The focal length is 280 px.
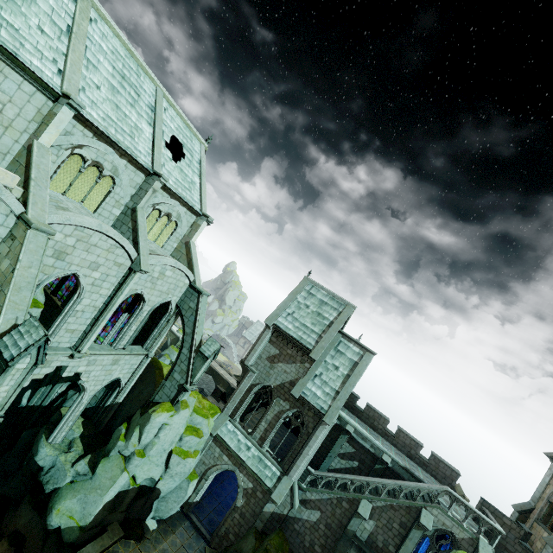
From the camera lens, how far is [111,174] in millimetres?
16344

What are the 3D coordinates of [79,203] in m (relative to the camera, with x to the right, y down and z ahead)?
(-11.14, -4.12, 15.60)

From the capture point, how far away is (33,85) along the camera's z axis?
11828mm

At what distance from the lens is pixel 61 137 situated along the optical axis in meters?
13.6

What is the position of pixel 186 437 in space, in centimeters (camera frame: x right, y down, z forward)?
(-644, 1150, 1973)

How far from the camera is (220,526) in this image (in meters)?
20.9

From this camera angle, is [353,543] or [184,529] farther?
[184,529]

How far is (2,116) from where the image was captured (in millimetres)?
11602

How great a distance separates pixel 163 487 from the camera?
19.0 meters

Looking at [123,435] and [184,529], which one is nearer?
[123,435]

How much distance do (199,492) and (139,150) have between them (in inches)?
1008

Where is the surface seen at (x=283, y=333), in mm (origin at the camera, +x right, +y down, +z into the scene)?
(628, 4842, 23656)

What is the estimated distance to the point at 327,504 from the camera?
20.4m

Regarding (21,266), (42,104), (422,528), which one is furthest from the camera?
(422,528)

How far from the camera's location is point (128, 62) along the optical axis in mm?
17578

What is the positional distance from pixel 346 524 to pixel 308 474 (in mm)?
3836

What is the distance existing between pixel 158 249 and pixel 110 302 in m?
5.26

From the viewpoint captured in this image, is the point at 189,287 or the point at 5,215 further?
the point at 189,287

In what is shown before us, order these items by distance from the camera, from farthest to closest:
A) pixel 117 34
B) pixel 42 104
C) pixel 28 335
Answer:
pixel 117 34 → pixel 42 104 → pixel 28 335

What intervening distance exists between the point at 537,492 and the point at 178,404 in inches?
1088

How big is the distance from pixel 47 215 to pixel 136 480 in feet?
56.4

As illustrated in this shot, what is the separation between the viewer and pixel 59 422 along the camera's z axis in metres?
20.1

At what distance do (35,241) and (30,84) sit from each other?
698 centimetres
